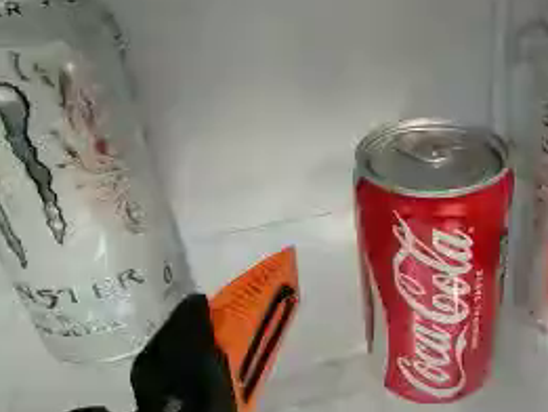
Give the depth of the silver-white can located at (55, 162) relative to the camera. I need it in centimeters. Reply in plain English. The distance from the camera to the silver-white can located at (55, 162) is 20.1 cm.
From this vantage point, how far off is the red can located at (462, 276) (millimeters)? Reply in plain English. The red can located at (462, 276) lies at roughly 159 mm from the camera.
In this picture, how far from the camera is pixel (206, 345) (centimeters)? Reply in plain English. Seen from the camera, pixel (206, 345) lies at a depth of 13.8 cm.
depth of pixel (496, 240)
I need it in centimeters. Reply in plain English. Relative to the camera, pixel (496, 240) sits at a depth of 15.8 cm.
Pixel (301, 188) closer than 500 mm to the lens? yes
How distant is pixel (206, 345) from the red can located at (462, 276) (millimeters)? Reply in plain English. The red can located at (462, 276) and pixel (206, 345) sit about 81 mm from each other.
